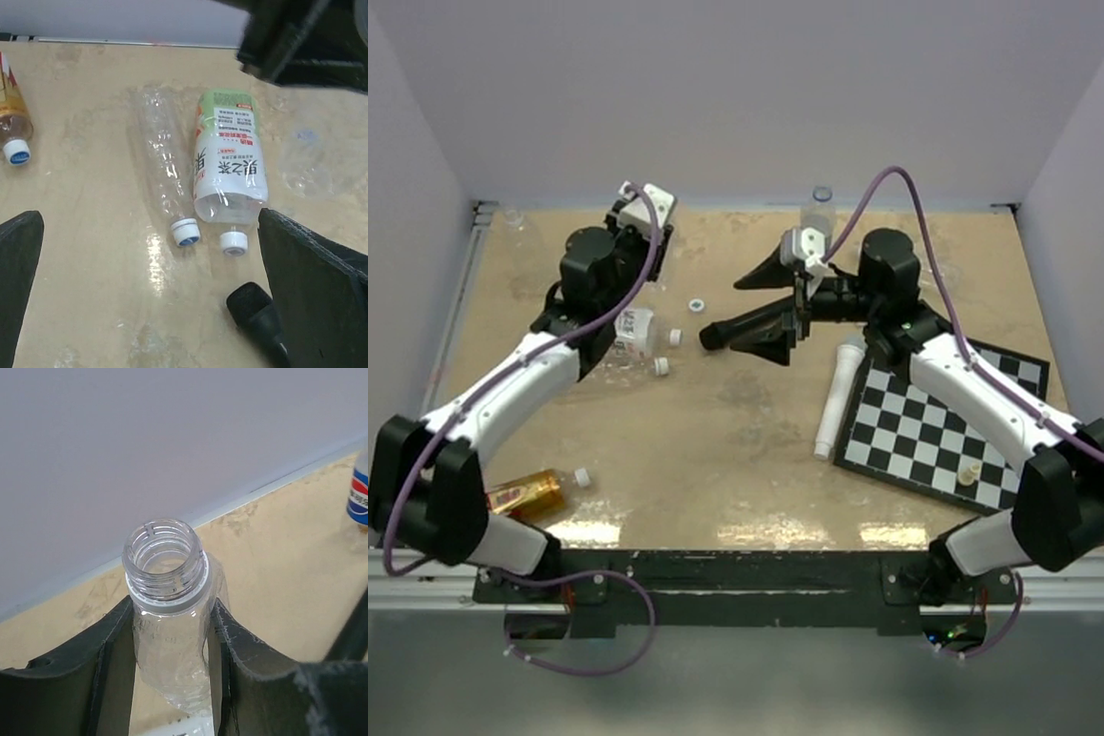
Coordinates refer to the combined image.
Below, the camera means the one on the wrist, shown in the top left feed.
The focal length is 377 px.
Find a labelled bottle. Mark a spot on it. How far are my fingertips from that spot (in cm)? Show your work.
Where the fingertips would meet: pixel (149, 218), depth ≈ 14.9 cm
Labelled bottle: pixel (226, 163), depth ≈ 43.4 cm
Ahead = object depth − fingertip depth = 43.4 − 14.9 = 28.5 cm
Right of the fingertips ≈ 8.7 cm
Down from the fingertips ≈ -3.0 cm
Distance = √(ahead² + right² + down²) = √(28.5² + 8.7² + (-3.0)²) = 29.9 cm
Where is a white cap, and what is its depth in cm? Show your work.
Location: (233, 242)
Opposite edges: (219, 242), (247, 242)
Size in pixels = 247 − 219 = 28 px
Actual size ≈ 2.9 cm
Depth = focal length × actual size / size in pixels = 377 × 2.9 / 28 = 39.0 cm
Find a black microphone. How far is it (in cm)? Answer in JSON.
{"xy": [259, 316], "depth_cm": 36.1}
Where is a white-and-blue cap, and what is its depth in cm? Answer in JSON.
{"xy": [182, 232], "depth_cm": 42.6}
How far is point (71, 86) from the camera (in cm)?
59.9
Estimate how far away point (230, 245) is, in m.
0.401
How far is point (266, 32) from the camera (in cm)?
19.8
